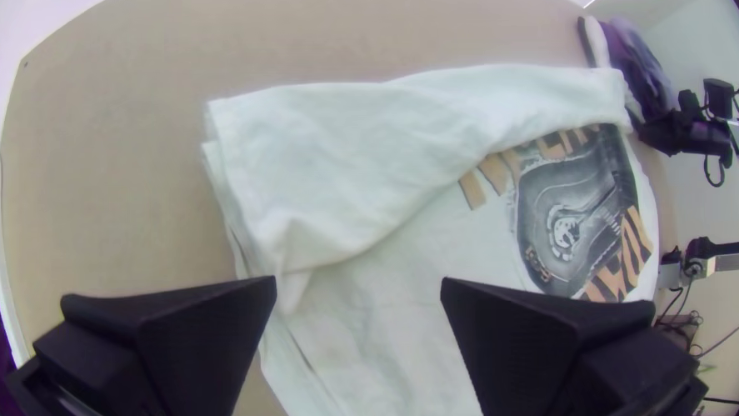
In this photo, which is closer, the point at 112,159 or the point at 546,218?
the point at 112,159

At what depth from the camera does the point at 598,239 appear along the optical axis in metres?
0.258

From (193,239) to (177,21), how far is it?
0.663 feet

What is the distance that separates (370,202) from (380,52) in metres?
0.143

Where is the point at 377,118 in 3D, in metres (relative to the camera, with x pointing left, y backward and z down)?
(-0.006, -0.176, -0.056)

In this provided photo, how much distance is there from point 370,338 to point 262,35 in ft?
0.808

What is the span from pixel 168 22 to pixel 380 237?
0.266m

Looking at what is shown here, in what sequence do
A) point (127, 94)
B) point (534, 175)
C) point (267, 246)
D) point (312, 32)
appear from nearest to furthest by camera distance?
point (267, 246) → point (127, 94) → point (312, 32) → point (534, 175)

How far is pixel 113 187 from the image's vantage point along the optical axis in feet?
0.466

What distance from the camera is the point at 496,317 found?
0.073 meters

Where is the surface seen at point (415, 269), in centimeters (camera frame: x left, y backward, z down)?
(-3.1, -19.2, 4.2)

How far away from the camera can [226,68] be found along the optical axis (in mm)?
182

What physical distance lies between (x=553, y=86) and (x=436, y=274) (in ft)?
0.837

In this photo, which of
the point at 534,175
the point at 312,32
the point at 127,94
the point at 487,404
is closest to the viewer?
the point at 487,404

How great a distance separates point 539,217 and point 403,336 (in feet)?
0.553

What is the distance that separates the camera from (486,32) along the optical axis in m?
0.281

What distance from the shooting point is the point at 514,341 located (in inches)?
2.52

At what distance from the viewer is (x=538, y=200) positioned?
24.2 cm

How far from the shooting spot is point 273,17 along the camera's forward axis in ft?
0.665

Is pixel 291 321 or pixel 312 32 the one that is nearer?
pixel 291 321

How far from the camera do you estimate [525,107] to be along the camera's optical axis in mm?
229

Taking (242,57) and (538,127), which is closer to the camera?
(242,57)

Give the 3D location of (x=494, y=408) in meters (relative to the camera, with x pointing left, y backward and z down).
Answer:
(-0.040, -0.067, 0.062)
